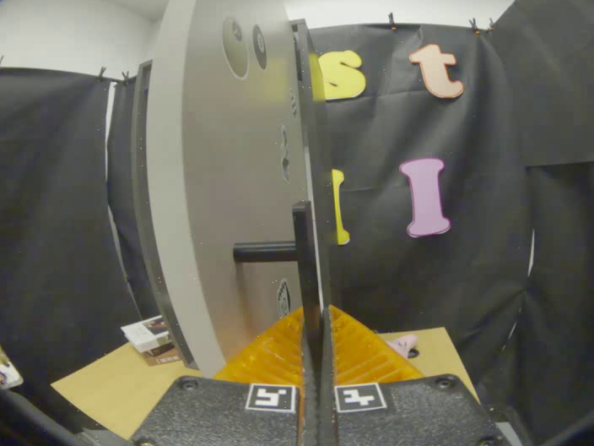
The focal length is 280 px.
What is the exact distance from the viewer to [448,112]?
31.61 inches

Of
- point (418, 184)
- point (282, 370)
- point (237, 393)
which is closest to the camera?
point (237, 393)

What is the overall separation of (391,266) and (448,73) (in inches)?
34.15

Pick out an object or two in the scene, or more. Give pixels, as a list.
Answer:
- shoe cabinet door (211, 174)
- wooden table (118, 389)
- dark bar handle (266, 252)

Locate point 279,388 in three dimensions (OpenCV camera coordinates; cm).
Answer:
(-0.6, 5.6, 6.7)

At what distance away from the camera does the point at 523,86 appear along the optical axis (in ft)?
2.009

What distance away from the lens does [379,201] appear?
0.935m

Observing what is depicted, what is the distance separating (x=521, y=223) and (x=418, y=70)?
0.766 metres

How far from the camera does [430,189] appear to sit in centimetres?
87.7

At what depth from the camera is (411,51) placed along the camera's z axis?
0.781m

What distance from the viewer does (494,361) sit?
895 millimetres

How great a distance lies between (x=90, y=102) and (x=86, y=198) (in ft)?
1.869

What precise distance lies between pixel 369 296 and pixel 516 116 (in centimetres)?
99.7

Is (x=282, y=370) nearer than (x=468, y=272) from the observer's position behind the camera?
Yes

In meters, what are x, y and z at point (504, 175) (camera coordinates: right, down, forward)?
(0.752, -0.191, 0.788)

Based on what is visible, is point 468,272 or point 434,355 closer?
point 434,355

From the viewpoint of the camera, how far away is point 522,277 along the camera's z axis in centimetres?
81.6

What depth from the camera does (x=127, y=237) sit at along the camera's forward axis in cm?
117.7
